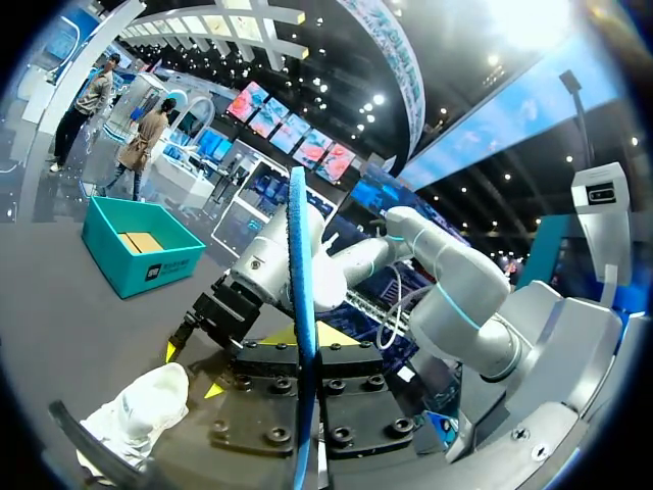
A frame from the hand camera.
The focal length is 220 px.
Input: How much distance lies between the spot at pixel 338,97 and the spot at pixel 361,113, point to point, in metres?
Output: 0.80
Input: Quick one: the spot at pixel 444,130 or the spot at pixel 338,97, which is farther out from the camera?
Output: spot at pixel 338,97
Input: Determine the distance from the spot at pixel 157,365 to the spot at pixel 268,285. (in metres)
Output: 0.33
